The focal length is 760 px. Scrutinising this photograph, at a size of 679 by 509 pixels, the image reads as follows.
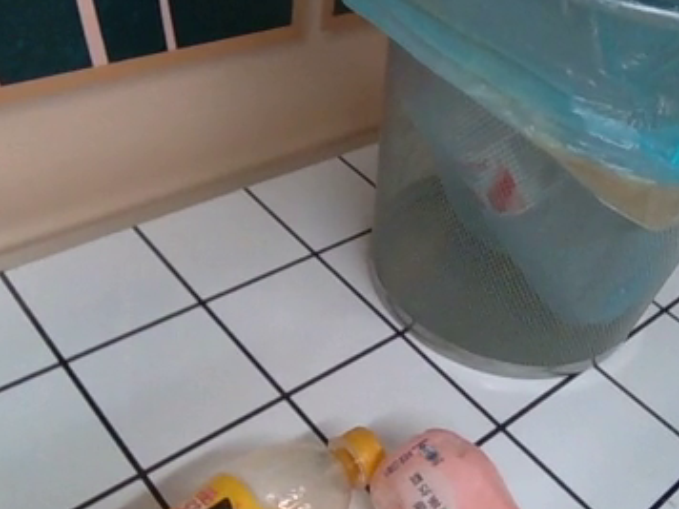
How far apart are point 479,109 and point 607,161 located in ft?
0.239

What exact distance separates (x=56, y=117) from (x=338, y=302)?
23.6cm

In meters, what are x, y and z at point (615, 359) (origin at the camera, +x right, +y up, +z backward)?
(0.203, -0.077, -0.538)

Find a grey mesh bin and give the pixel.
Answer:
(519, 265)

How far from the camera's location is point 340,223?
623mm

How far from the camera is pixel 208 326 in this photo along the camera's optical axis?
0.521m

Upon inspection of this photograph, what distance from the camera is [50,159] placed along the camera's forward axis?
0.564 m

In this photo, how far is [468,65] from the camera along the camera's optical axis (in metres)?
0.356

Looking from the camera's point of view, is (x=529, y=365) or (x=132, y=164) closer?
(x=529, y=365)

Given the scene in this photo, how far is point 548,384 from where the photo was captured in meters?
0.514

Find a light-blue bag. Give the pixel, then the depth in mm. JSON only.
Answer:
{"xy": [634, 48], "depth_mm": 305}

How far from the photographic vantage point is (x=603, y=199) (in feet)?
1.226

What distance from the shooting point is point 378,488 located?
15.39 inches

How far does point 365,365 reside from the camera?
1.672 ft

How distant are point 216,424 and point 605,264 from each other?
0.821 ft

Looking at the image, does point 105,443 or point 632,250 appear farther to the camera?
point 105,443

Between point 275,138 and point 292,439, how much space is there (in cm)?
32.3

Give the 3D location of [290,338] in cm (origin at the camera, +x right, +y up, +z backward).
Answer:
(-3.3, -5.8, -52.1)

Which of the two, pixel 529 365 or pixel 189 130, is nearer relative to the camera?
pixel 529 365
